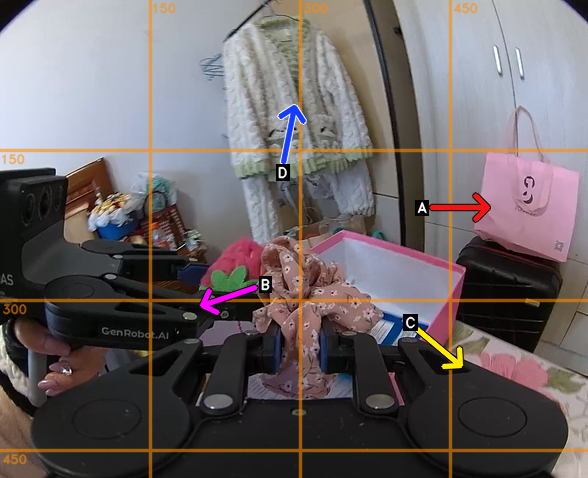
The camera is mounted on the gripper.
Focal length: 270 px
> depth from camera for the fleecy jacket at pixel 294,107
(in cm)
86.4 centimetres from the camera.
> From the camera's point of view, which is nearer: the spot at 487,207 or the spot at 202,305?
The nearer one is the spot at 202,305.
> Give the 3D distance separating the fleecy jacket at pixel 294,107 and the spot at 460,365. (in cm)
Around 98.2 centimetres.
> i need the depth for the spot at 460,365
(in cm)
6.6 centimetres, roughly.
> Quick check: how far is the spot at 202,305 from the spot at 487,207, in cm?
Around 80.6 centimetres, point to point.
